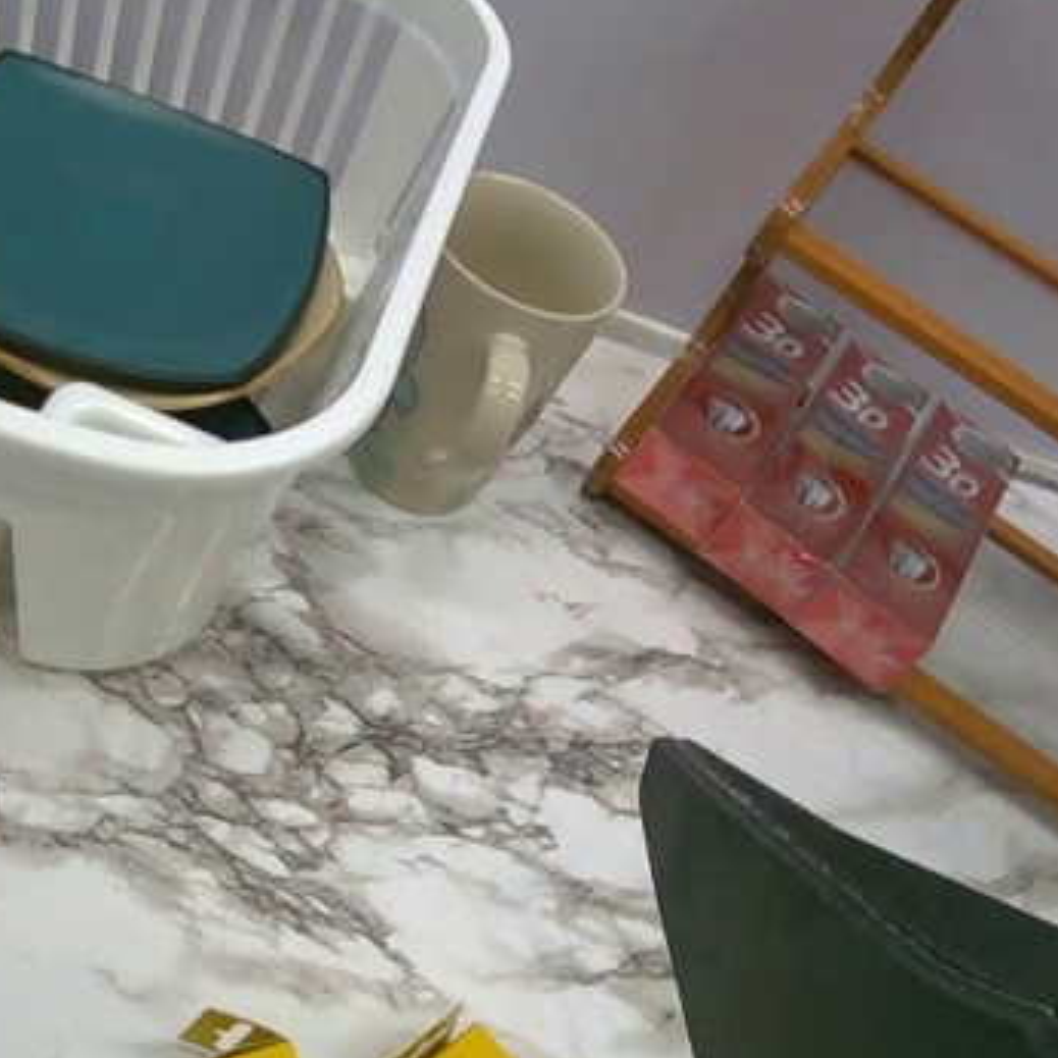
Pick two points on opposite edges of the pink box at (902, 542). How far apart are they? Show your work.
Real size ≈ 5.4 cm
Opposite edges: (870, 520), (961, 583)
Apparent size = √((961 − 870)² + (583 − 520)²) = 111 px
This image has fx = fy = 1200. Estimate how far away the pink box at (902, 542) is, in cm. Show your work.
Depth = focal length × real size ÷ apparent size = 1200 × 5.4 ÷ 111 = 58.4 cm
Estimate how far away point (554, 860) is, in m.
0.499
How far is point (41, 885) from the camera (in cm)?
42.6
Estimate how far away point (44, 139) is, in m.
0.538
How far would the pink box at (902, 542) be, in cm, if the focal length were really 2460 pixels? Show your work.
Depth = focal length × real size ÷ apparent size = 2460 × 5.4 ÷ 111 = 119.7 cm
